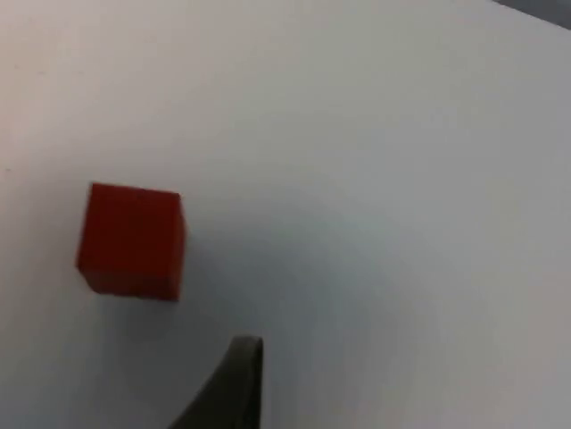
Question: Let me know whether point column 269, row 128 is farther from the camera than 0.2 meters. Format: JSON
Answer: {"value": true}

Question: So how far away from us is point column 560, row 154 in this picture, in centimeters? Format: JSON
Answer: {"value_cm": 41.9}

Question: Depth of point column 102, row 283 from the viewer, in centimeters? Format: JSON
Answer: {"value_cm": 30.6}

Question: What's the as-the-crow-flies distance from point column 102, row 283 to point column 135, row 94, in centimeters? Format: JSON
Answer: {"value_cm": 15.3}

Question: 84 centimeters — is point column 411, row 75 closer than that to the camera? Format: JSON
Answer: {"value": true}

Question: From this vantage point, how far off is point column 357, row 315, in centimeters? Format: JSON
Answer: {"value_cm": 34.3}

